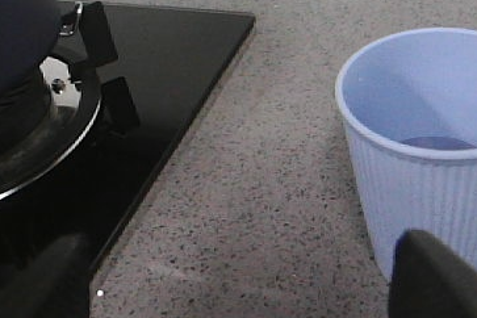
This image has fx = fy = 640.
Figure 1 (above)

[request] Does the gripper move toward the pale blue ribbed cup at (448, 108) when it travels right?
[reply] yes
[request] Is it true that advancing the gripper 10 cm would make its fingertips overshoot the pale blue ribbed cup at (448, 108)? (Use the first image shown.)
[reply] no
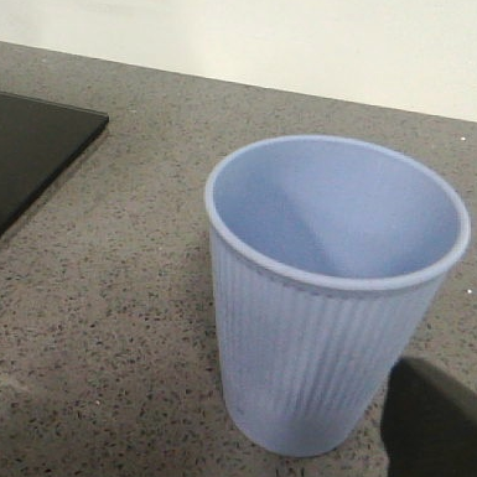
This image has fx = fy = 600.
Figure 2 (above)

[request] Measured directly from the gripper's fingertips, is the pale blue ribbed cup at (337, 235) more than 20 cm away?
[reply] no
